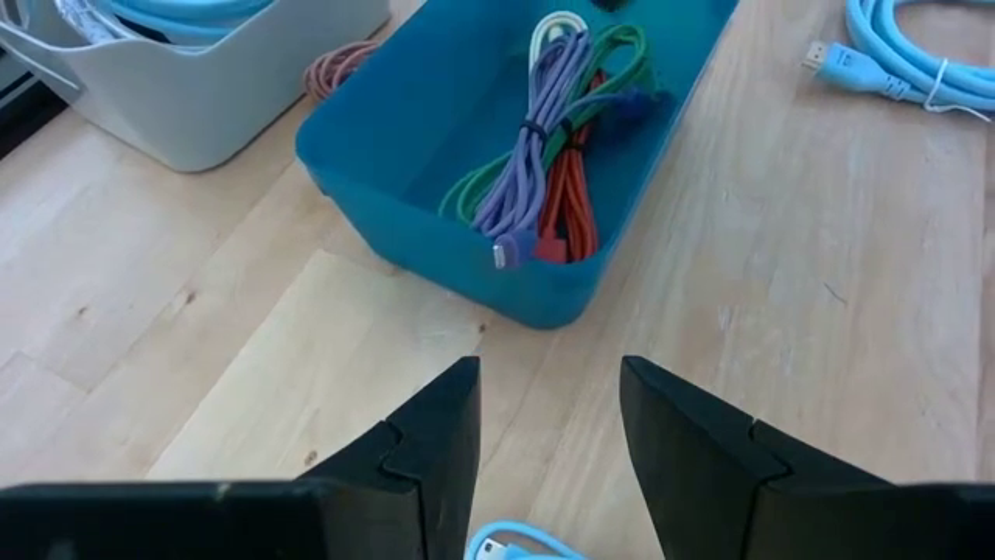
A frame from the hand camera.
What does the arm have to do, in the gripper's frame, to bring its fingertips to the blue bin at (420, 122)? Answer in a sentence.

Getting the fingertips onto the blue bin requires moving 5.0 cm to the left, 4.6 cm up and 16.1 cm forward.

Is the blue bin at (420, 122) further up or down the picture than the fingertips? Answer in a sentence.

The blue bin at (420, 122) is further up in the picture.

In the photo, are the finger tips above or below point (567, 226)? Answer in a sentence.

The finger tips appear below point (567, 226) in the photo.

